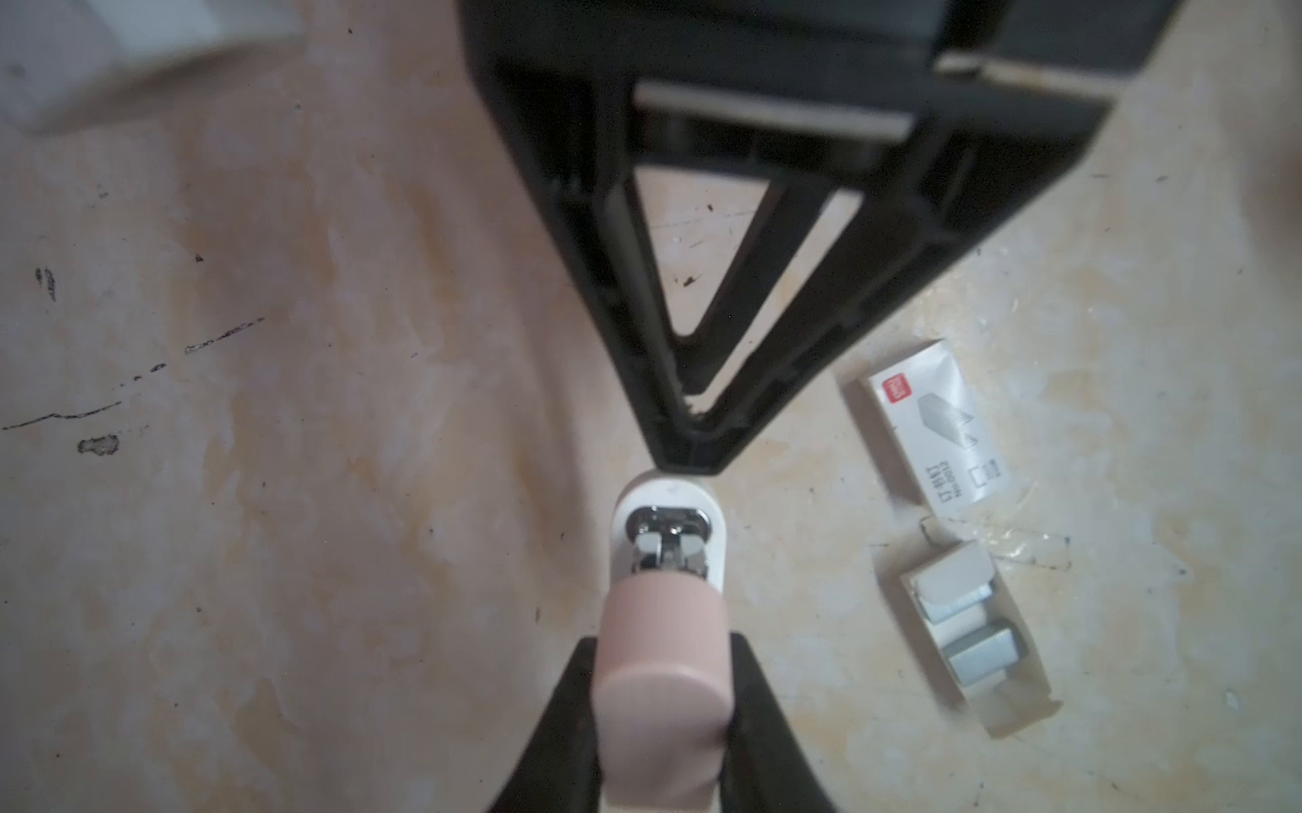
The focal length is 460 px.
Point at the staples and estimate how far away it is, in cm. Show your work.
Location: (955, 585)
Opposite edges: (917, 602), (991, 560)
Span in the image = √((991 - 917)² + (602 - 560)²) = 85 px
True span ≈ 3.0 cm
Distance from the camera = focal length × true span / span in the image = 460 × 3.0 / 85 = 16.2 cm
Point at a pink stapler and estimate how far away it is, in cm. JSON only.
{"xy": [662, 654], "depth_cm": 6.6}
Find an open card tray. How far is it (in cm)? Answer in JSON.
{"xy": [1018, 703], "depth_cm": 16.9}
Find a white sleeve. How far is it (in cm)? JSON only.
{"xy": [936, 429], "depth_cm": 16.7}
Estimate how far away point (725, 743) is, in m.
0.070
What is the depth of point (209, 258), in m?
0.208
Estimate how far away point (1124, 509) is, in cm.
17.6
